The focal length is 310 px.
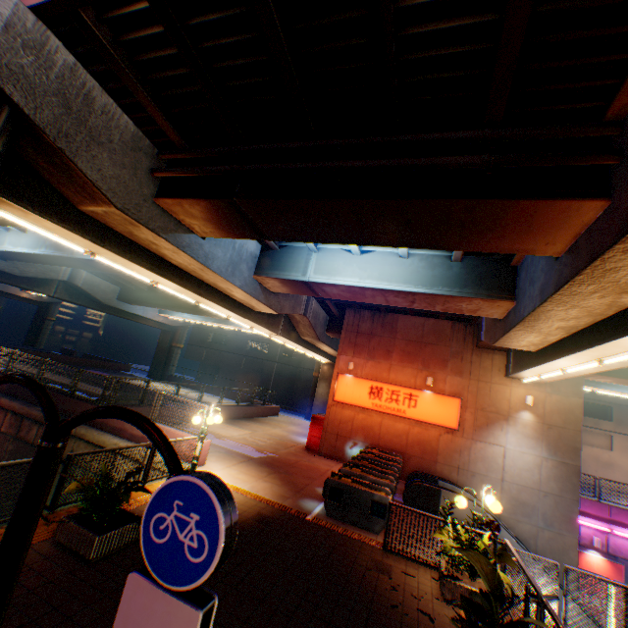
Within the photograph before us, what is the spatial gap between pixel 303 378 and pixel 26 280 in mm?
32635

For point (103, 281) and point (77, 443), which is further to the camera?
point (103, 281)

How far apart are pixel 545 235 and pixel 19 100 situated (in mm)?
10073

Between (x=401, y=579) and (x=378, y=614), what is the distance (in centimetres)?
163

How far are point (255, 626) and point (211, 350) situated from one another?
48.8m

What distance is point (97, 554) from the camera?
560cm

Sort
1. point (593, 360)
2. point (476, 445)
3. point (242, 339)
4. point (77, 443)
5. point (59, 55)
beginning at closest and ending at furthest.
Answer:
point (59, 55), point (593, 360), point (77, 443), point (476, 445), point (242, 339)

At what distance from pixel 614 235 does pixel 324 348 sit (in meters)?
23.2

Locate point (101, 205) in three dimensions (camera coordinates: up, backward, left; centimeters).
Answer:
(260, -754, 510)

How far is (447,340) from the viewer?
57.2 feet

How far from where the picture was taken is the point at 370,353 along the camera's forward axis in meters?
18.6

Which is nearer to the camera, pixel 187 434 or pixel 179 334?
pixel 187 434

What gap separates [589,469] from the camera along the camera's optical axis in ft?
109

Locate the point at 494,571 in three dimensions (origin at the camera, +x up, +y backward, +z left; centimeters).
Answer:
(-365, -445, -255)

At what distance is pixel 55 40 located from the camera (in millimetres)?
5910

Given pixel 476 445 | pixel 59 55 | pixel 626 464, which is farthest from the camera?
pixel 626 464

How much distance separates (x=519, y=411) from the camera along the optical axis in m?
15.6

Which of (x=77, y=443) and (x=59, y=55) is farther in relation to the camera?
(x=77, y=443)

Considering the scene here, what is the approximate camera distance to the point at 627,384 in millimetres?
18469

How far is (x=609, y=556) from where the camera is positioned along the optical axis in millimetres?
16250

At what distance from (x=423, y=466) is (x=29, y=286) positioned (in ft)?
105

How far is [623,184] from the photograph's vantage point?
4.64m

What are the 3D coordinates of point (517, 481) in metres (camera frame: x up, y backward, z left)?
(-7.91, -14.85, -9.63)
